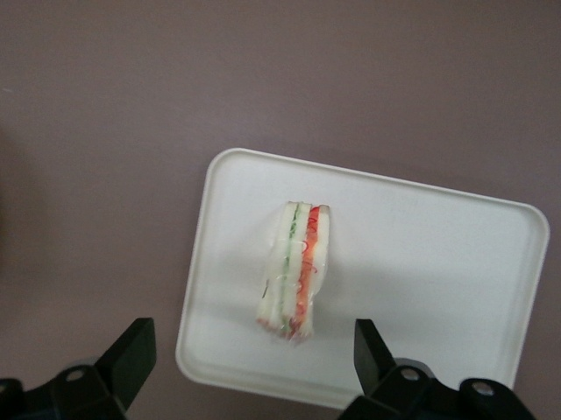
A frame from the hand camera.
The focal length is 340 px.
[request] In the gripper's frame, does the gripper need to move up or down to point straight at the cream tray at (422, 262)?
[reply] down
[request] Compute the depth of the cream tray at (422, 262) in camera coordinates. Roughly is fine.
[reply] about 38 centimetres
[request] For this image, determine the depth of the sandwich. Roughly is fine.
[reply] about 32 centimetres
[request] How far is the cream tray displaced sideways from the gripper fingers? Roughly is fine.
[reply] 17 centimetres right
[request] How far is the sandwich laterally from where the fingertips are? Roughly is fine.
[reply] 3 centimetres right
